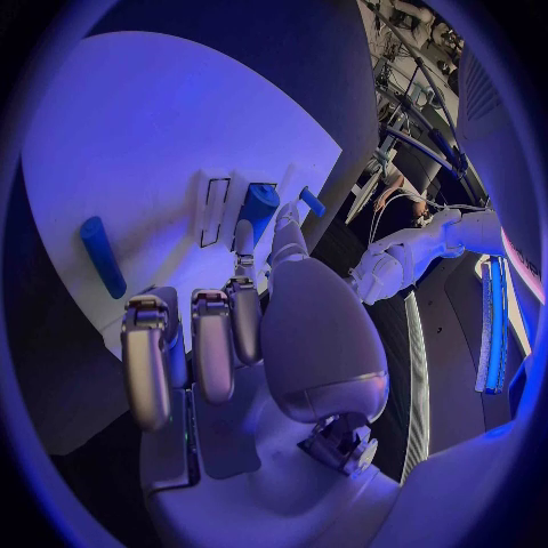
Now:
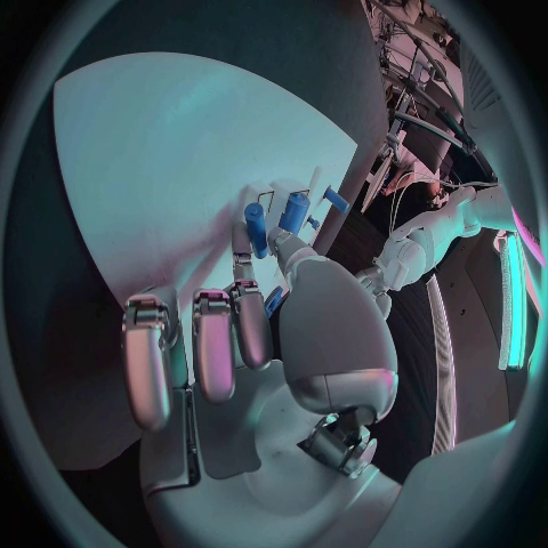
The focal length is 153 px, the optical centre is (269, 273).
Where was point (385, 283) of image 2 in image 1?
[358, 295]
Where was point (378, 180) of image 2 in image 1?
[365, 194]
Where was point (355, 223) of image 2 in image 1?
[338, 232]
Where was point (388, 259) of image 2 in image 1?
[364, 271]
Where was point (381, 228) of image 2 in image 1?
[363, 241]
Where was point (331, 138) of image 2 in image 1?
[310, 135]
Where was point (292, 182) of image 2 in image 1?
[258, 173]
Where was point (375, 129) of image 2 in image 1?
[363, 138]
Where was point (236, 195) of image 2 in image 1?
[188, 180]
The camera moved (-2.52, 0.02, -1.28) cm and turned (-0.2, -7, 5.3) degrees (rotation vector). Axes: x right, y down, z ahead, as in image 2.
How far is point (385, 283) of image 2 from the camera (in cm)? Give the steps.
In image 1: (358, 295)
Lens distortion: too large to triangulate
Depth ~ 31.1 cm
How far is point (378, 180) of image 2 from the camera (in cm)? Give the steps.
In image 1: (365, 194)
Lens distortion: too large to triangulate
Depth ~ 116.9 cm
